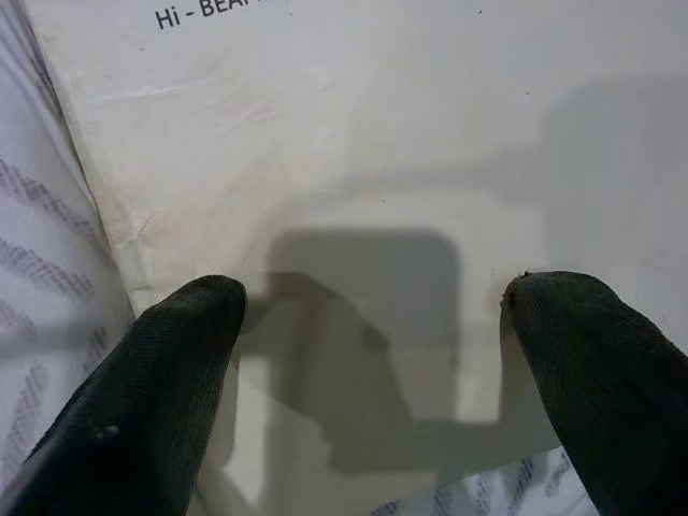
What's the depth of the white cover near <356, 140> in this frame (cm)? Round it. Approximately 11 cm.
How far does the camera sit from the spot at pixel <97, 66> (cm)? Round it. Approximately 10 cm.
Checking: how far is the spot at pixel <641, 399> from my camera right now (cm)? Round it. Approximately 6 cm.
Give the 3D distance separating the white cover near <356, 140> and the spot at pixel <18, 58>. Give it in cm. Round it. Approximately 8 cm.
Depth of the spot at pixel <438, 105> from the viewer (cm)? Round it. Approximately 11 cm.
How far away from the viewer does the spot at pixel <474, 405> sit (cm)? Round it. Approximately 11 cm.
